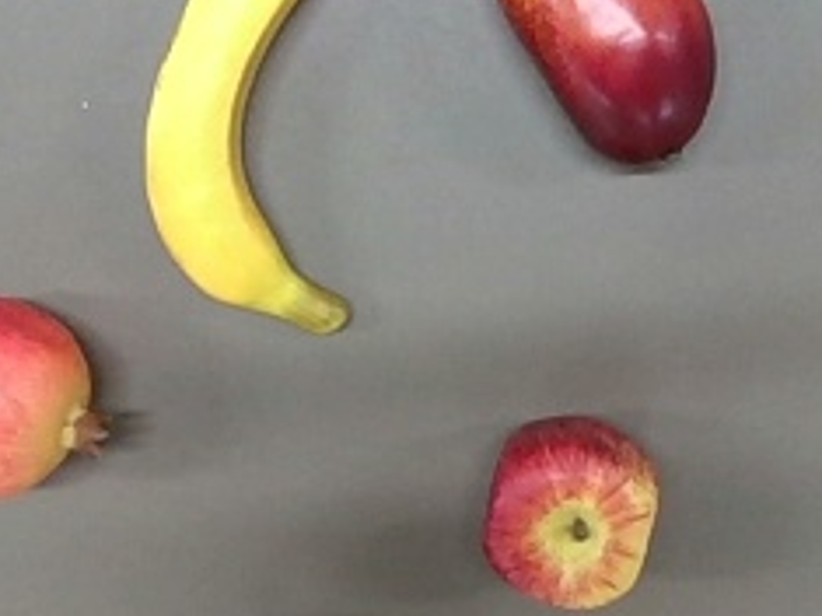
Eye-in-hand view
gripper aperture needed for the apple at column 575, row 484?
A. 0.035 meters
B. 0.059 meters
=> B
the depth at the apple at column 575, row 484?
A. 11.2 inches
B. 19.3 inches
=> B
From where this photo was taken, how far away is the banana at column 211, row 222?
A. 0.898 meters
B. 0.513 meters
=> B
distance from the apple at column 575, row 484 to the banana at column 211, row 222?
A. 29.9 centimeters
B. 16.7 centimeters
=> B
